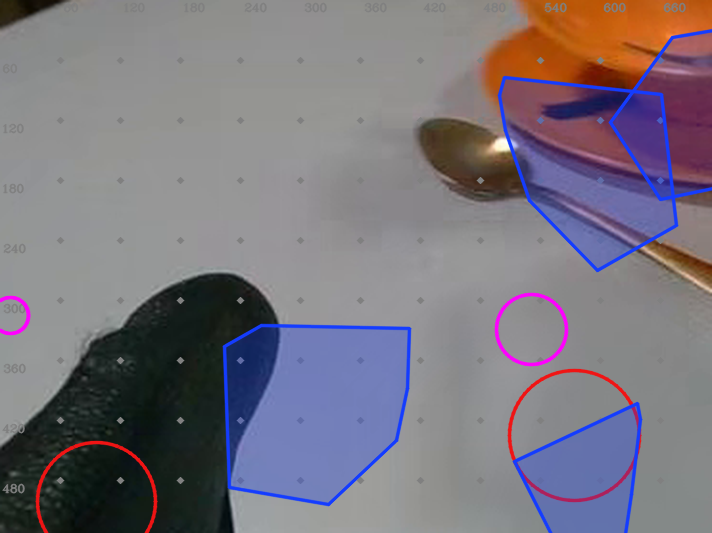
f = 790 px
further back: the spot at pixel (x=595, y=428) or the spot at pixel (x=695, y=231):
The spot at pixel (x=695, y=231).
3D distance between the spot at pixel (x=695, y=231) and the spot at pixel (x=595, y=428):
107 mm.
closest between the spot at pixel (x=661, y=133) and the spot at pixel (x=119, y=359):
The spot at pixel (x=119, y=359).
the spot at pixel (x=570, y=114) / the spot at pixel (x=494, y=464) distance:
190 mm.
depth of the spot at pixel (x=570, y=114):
371 mm.
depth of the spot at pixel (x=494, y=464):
257 mm.
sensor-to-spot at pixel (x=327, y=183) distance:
404 mm.
